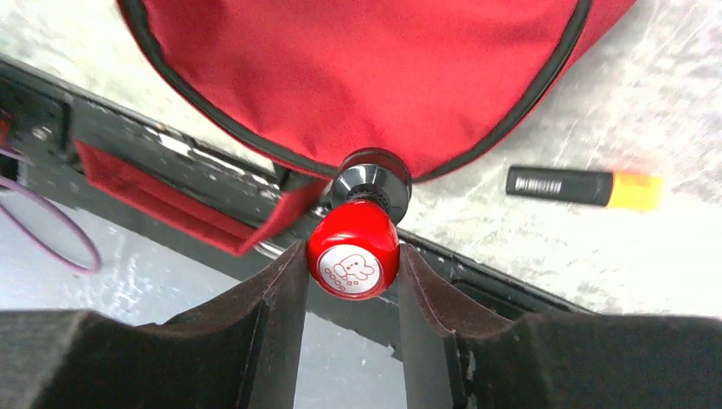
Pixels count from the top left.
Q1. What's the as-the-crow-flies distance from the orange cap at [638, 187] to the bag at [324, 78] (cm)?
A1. 24.0cm

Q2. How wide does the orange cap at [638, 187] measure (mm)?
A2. 34mm

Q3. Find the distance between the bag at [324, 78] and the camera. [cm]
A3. 25.4cm

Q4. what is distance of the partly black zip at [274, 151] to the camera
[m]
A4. 0.241m

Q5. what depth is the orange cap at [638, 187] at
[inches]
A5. 10.5in

